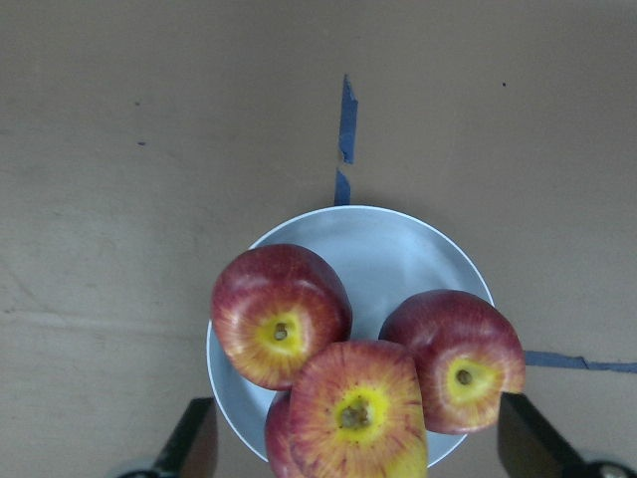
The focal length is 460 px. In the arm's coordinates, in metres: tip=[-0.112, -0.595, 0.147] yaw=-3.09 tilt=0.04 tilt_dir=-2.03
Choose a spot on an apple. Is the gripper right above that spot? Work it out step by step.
Apple: at (465, 348)
Where the gripper would land: (349, 380)
Error right in the image ≈ 0.062 m
Error up in the image ≈ -0.003 m
Image right, in the arm's axes = (cos(yaw), sin(yaw)) = (cos(-3.09), sin(-3.09)) = (-0.999, -0.052)
Image up, in the arm's axes = (-sin(yaw), cos(yaw)) = (0.052, -0.999)
Move = error right * image right + error up * image up = 0.062 * (-0.999, -0.052) + (-0.003) * (0.052, -0.999) = (-0.062, 0.000) m
Target = tip + move = (-0.112, -0.595) + (-0.062, 0.000) = (-0.174, -0.595) m
Length of the move = sqrt((-0.062)^2 + 0.000^2) = 0.062 m
Lined up (within 0.02 m)? 0.062 >= 0.02, so no
